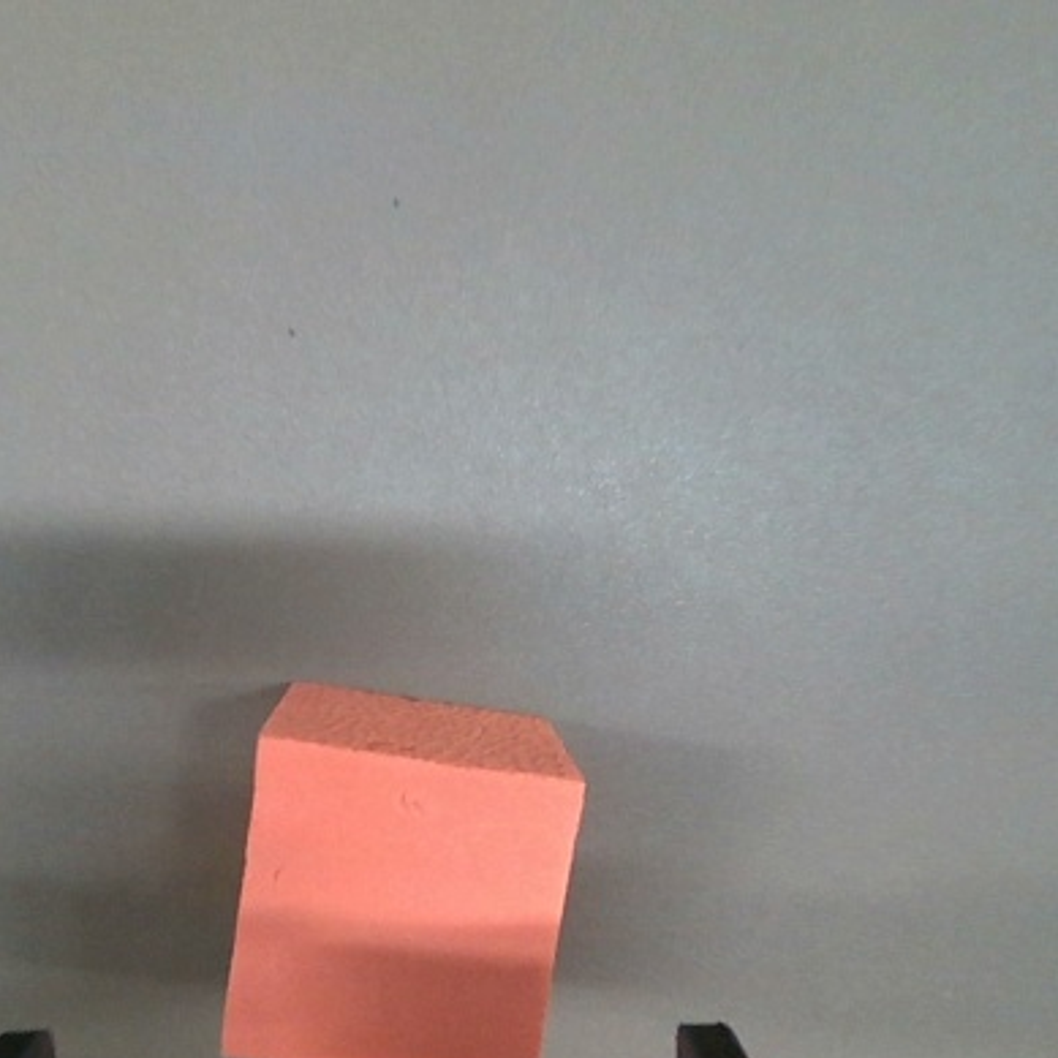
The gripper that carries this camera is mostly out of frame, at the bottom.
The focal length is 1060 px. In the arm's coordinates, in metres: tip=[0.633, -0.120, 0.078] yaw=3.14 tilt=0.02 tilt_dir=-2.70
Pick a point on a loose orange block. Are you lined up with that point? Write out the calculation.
Loose orange block: at (409, 882)
Spot straight below the gripper: (375, 970)
Error right in the picture ≈ 0.006 m
Error up in the picture ≈ 0.016 m
Picture right, in the arm's axes = (cos(yaw), sin(yaw)) = (cos(3.14), sin(3.14)) = (-1.000, 0.002)
Picture up, in the arm's axes = (-sin(yaw), cos(yaw)) = (-0.002, -1.000)
Move = error right × picture right + error up × picture up = 0.006 × (-1.000, 0.002) + 0.016 × (-0.002, -1.000) = (-0.006, -0.016) m
Target = tip + move = (0.633, -0.120) + (-0.006, -0.016) = (0.627, -0.136) m
Length of the move = √((-0.006)² + (-0.016)²) = 0.017 m
Lined up (within 0.02 m)? 0.017 < 0.02, so yes
